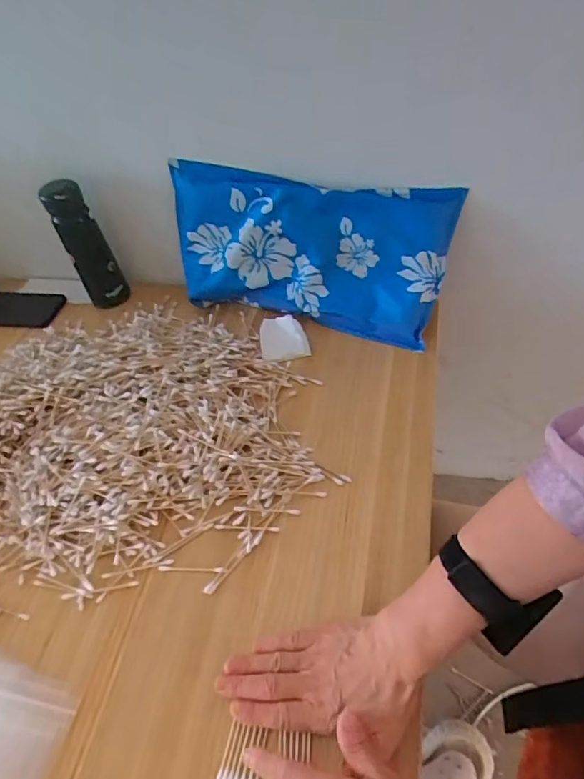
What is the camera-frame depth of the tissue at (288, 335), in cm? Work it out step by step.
Opposite edges: (259, 339), (308, 339)
Physical size across the view: about 6.7 cm
Size in the image = 308 - 259 = 49 px
Focal length: about 490 px
Distance = focal length * physical size / size in the image = 490 * 6.7 / 49 = 67.0 cm
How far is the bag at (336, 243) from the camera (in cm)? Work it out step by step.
Opposite edges: (178, 239), (447, 265)
Physical size across the view: about 36.3 cm
Size in the image = sqrt((447 - 178)^2 + (265 - 239)^2) = 270 px
Distance = focal length * physical size / size in the image = 490 * 36.3 / 270 = 65.9 cm
